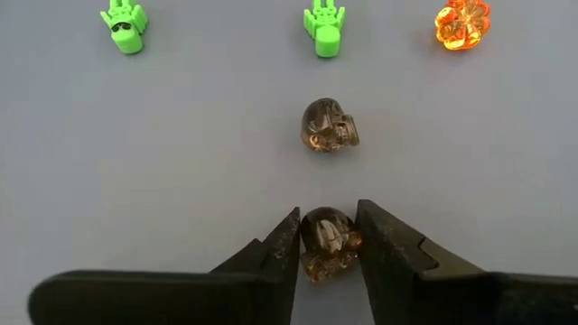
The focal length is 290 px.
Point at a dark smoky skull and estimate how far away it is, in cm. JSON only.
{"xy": [327, 243], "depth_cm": 9.2}
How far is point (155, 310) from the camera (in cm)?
3.6
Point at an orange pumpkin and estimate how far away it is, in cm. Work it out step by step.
Location: (462, 22)
Endpoints: (435, 25), (489, 25)
Span in the image = 489 - 435 = 54 px
Real span ~ 2.3 cm
Depth = focal length * real span / span in the image = 290 * 2.3 / 54 = 12.4 cm
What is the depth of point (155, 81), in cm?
14.1
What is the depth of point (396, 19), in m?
0.15
